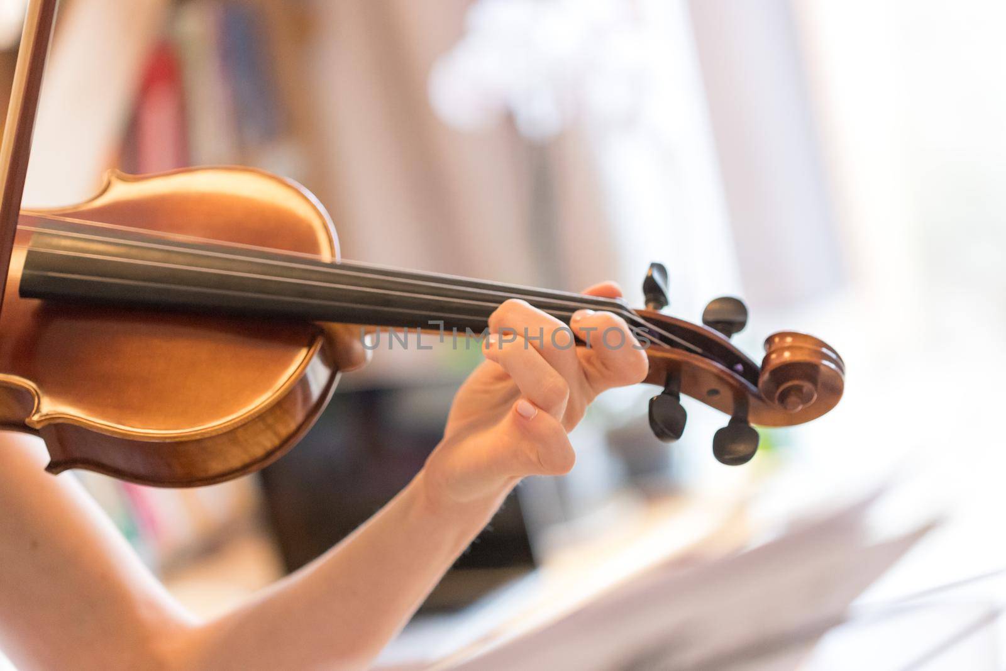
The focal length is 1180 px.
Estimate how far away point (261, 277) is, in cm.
52.7
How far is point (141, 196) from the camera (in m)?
0.596
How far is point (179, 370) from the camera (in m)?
0.508
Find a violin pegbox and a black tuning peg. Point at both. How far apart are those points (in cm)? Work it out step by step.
Violin pegbox: at (734, 374), depth ≈ 51.1 cm
Black tuning peg: at (668, 412), depth ≈ 47.8 cm
Difference in the image plane ≈ 3.6 cm
Depth difference = 51.1 - 47.8 = 3.3 cm
Total distance = sqrt(difference in the image plane^2 + depth difference^2) = sqrt(3.6^2 + 3.3^2) = 4.9 cm
